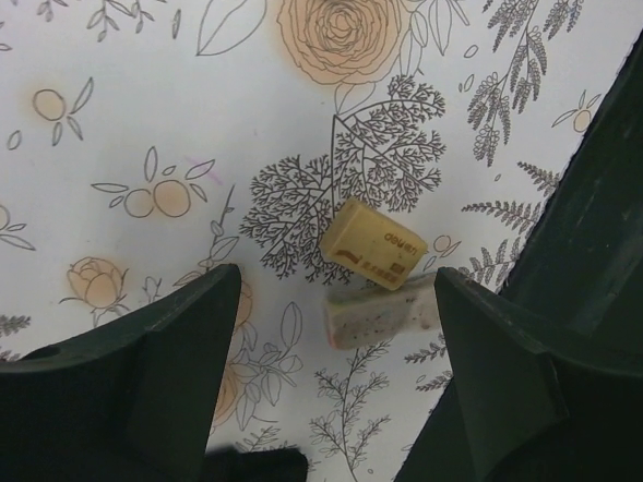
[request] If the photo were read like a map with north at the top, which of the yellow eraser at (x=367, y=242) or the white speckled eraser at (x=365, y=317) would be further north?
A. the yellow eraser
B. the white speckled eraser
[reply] A
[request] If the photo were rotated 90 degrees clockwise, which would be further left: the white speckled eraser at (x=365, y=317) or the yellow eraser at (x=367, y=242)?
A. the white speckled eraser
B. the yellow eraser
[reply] A
